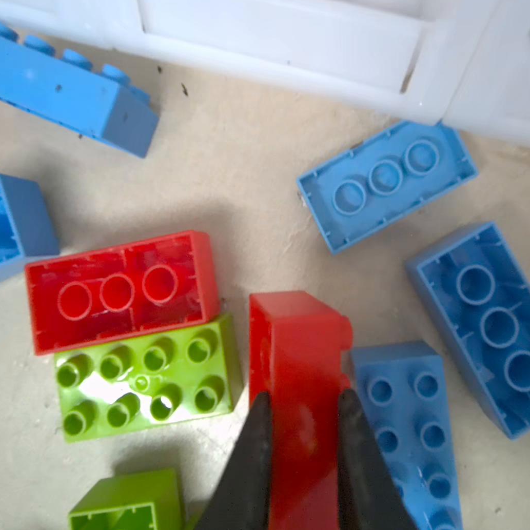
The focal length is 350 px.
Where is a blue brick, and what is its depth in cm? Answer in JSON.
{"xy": [413, 162], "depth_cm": 14.0}
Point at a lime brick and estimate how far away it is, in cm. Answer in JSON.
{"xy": [160, 378], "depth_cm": 12.8}
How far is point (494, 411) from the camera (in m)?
0.118
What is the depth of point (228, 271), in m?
0.148
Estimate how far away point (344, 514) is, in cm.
8.0
